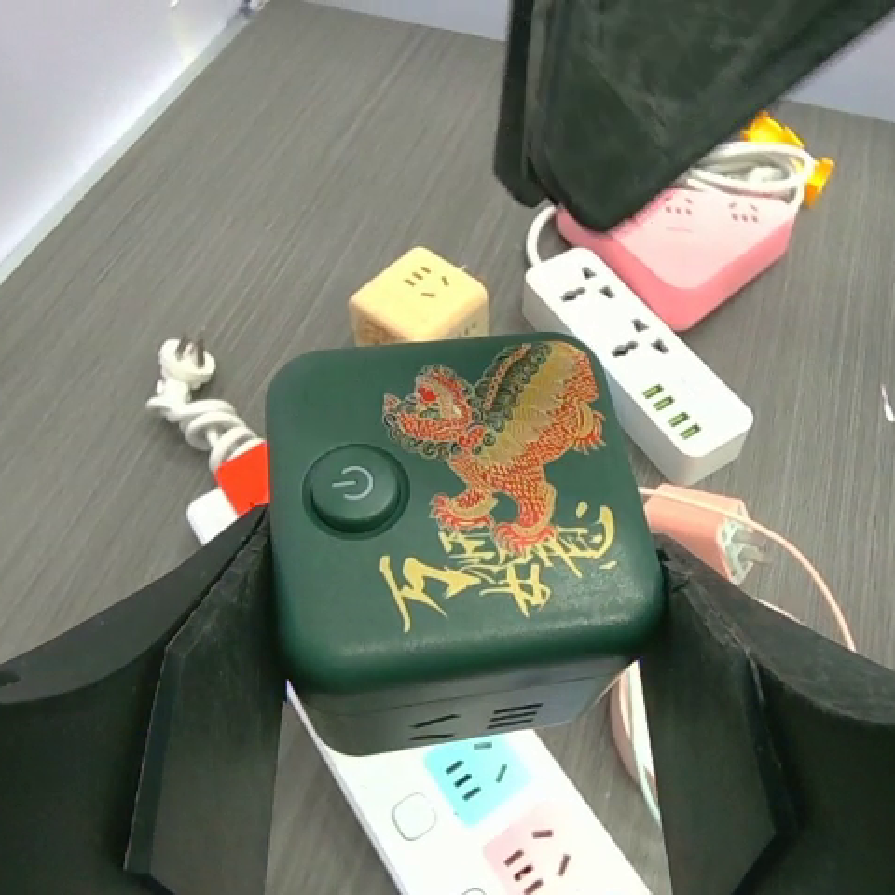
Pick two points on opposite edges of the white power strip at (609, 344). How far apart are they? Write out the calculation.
Real size ≈ 16.4 cm
Endpoints: (532, 267), (728, 464)
Size in pixels = √((728 - 532)² + (464 - 267)²) = 278 px
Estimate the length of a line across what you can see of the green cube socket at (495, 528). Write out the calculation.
Real size ≈ 5.3 cm
Endpoints: (275, 564), (640, 505)
Size in pixels = √((640 - 275)² + (564 - 505)²) = 370 px
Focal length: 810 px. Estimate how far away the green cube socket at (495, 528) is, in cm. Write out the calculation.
Depth = focal length × real size / size in pixels = 810 × 5.3 / 370 = 11.6 cm
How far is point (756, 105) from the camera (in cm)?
8.4
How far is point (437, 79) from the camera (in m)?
0.647
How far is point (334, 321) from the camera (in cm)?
50.3
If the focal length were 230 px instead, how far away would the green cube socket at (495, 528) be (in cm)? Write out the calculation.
Depth = focal length × real size / size in pixels = 230 × 5.3 / 370 = 3.3 cm
